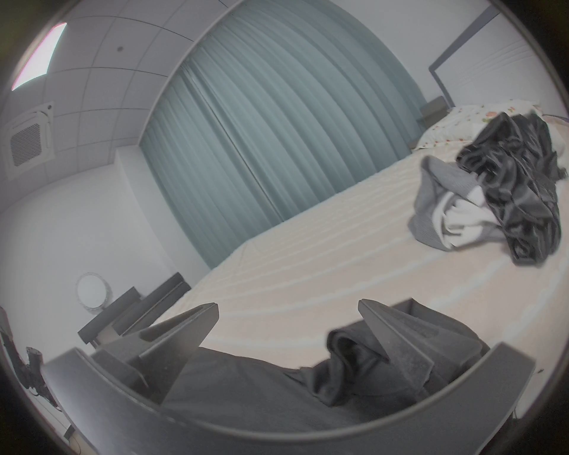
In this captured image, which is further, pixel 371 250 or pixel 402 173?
pixel 402 173

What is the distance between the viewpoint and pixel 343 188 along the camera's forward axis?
49.76 inches

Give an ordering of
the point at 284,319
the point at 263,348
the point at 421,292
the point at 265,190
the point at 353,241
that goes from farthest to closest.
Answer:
1. the point at 265,190
2. the point at 353,241
3. the point at 284,319
4. the point at 263,348
5. the point at 421,292

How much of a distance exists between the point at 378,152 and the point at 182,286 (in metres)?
2.768

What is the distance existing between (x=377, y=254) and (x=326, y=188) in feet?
3.765

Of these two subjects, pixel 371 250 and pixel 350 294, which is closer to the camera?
pixel 350 294

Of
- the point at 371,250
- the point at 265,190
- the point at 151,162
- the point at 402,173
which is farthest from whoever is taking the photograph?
the point at 151,162

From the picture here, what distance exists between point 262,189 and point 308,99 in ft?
3.073

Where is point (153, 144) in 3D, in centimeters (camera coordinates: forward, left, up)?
(173.4, 202.4, 128.6)

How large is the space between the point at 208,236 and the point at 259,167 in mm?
1240

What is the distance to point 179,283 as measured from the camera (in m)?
1.841

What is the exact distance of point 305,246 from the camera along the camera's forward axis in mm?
500

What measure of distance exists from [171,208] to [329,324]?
264.8 centimetres

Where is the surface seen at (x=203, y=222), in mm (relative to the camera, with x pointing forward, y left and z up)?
(1940, 1102, 73)

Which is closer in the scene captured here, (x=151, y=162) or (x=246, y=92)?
(x=246, y=92)

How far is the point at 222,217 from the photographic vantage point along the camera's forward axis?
5.934 ft

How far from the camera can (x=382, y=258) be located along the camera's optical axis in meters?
0.236

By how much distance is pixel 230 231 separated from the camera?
1.854m

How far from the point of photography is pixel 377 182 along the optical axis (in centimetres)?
66.7

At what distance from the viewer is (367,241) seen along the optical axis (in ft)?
1.018

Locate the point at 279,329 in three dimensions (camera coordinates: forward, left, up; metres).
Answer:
(0.222, 0.008, -0.167)

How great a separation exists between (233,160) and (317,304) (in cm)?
161.5

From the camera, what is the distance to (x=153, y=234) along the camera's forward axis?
1833 millimetres
